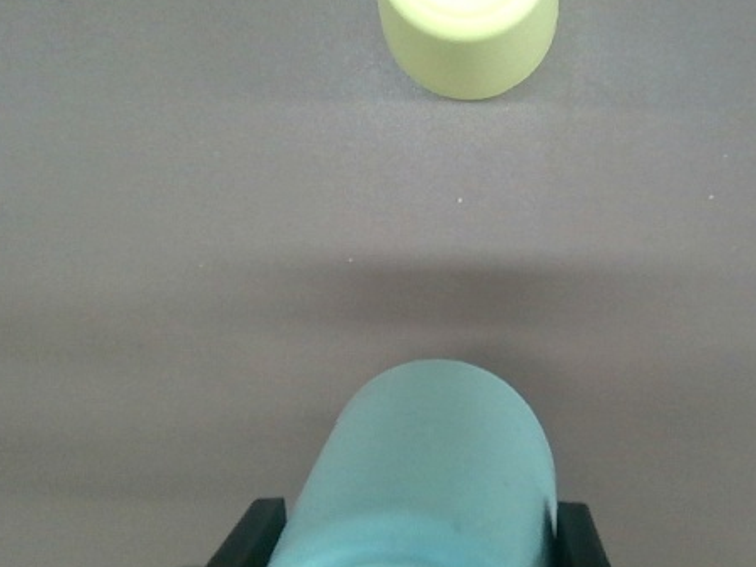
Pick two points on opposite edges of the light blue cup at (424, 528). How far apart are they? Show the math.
Actual size ≈ 5.6 cm
Edge pixels: (286, 528), (552, 528)
Apparent size = 552 - 286 = 266 px
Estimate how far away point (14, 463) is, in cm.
31.7
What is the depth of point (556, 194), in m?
0.290
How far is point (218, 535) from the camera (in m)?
0.322
